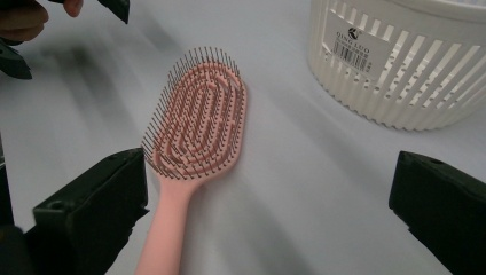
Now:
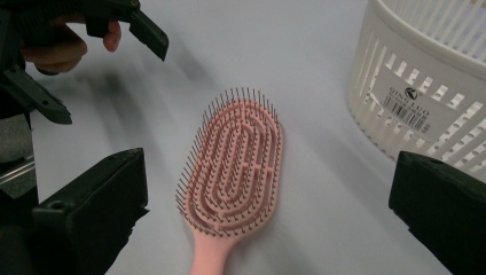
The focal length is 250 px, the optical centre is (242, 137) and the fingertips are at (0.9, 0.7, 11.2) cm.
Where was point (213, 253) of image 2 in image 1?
[177, 194]
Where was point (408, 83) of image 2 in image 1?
[350, 23]
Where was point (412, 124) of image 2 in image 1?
[357, 65]
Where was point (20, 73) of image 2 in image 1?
out of view
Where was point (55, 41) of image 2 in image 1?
[13, 6]
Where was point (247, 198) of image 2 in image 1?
[211, 147]
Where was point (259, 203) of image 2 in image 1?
[223, 151]
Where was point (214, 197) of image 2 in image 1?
[180, 148]
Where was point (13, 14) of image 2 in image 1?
out of view
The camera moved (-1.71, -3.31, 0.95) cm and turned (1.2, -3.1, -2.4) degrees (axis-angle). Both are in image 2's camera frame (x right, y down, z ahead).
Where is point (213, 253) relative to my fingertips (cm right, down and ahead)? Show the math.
Same point in image 1: (177, 194)
Lens distortion: small
Corrected for the turn = (177, 194) rotated by (-1.2, 3.1, 2.4) degrees = (189, 196)
Shift in y = 196 - 253 = -57 px
Pixels from centre = 196 - 137 = 59 px
Depth = (focal length * move down - pixels from centre * move ahead) / shift = (250 * (-3.31) - 59 * 0.95) / (-57) = (-827.5 - 56.05) / (-57) = -883.55 / (-57) = 15.5 cm
Right of the camera = (x - centre x) * depth / focal length = (213 - 242) * 15.5 / 250 = -1.8 cm
Down from the camera = (y - centre y) * depth / focal length = (253 - 137) * 15.5 / 250 = 7.2 cm
From the fingertips = (right, down, depth) - fingertips = (-1.8, 7.2, 15.5) - (0.9, 0.7, 11.2) = (-2.7, 6.5, 4.3) cm
Between the fingers? no
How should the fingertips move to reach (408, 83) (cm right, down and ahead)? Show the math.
Same point in image 1: (350, 23)
Lens distortion: small
Corrected for the turn = (350, 23) rotated by (-1.2, 3.1, 2.4) degrees = (370, 31)
Shift in y = 31 - 83 = -52 px
Pixels from centre = 31 - 137 = -106 px
Depth = (focal length * move down - pixels from centre * move ahead) / shift = (250 * (-3.31) - (-106) * 0.95) / (-52) = (-827.5 - (-100.7)) / (-52) = -726.8 / (-52) = 14.0 cm
Right of the camera = (x - centre x) * depth / focal length = (408 - 242) * 14.0 / 250 = 9.3 cm
Down from the camera = (y - centre y) * depth / focal length = (83 - 137) * 14.0 / 250 = -3.0 cm
From the fingertips = (right, down, depth) - fingertips = (9.3, -3.0, 14.0) - (0.9, 0.7, 11.2) = (8.4, -3.7, 2.8) cm
Between the fingers? no
